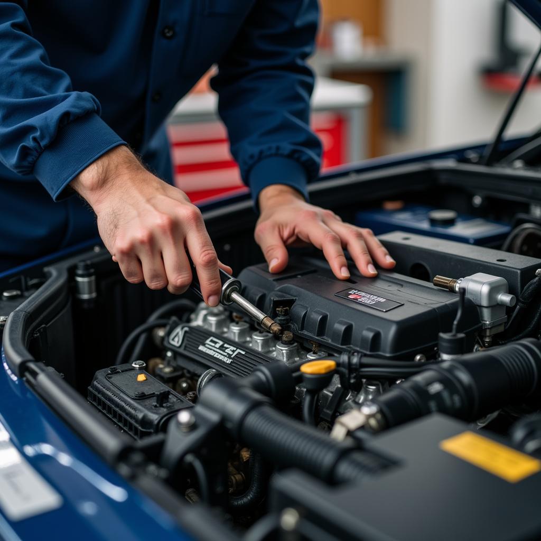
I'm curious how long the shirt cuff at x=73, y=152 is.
0.12 metres.

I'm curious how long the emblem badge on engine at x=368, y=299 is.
0.09 metres.

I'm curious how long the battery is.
0.26 metres.

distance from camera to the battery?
1.82 metres.

